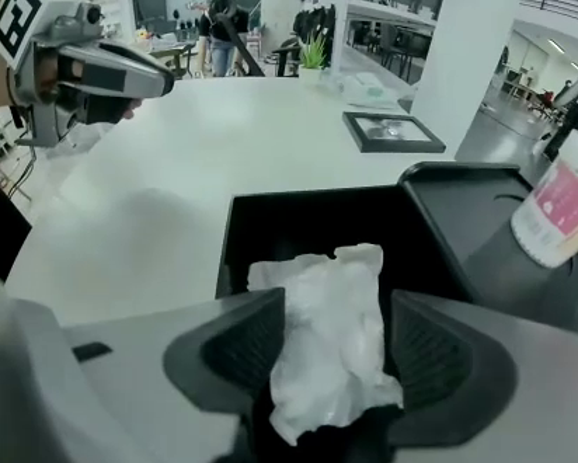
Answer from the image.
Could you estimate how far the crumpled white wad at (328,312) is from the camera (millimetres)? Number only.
117
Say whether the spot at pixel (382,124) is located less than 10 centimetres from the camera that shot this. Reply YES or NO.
NO
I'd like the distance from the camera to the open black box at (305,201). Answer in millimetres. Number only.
140
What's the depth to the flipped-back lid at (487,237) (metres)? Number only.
0.097
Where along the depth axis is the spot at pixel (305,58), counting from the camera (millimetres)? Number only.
391
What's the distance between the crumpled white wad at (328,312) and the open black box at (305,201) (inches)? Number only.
2.8
